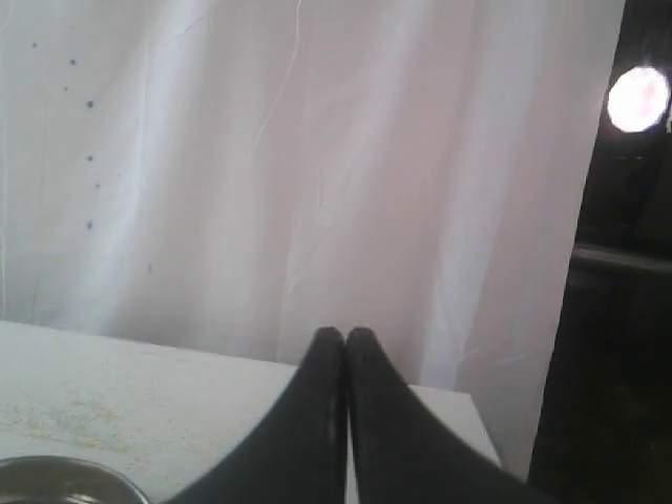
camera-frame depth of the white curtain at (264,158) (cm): 78.4
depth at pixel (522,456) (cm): 86.9
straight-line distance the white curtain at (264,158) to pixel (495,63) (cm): 36.5
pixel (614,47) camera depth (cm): 74.5
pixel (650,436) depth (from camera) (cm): 174.3
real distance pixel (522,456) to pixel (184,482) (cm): 58.2
